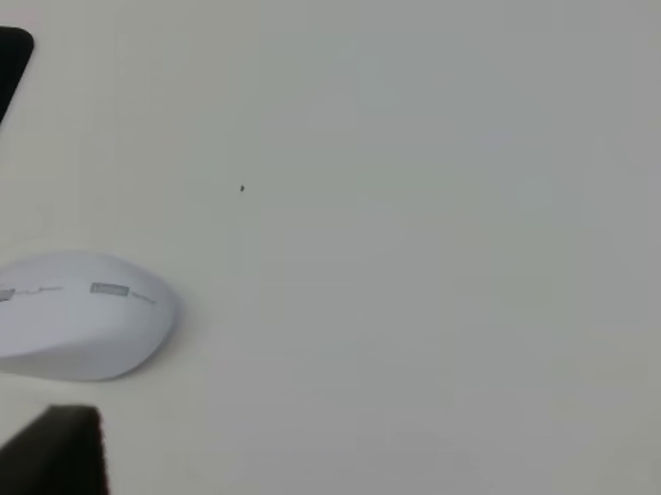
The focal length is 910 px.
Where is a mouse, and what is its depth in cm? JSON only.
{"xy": [70, 316], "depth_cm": 38.4}
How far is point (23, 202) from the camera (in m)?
0.49
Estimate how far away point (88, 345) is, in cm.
38.6
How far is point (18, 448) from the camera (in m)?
0.10
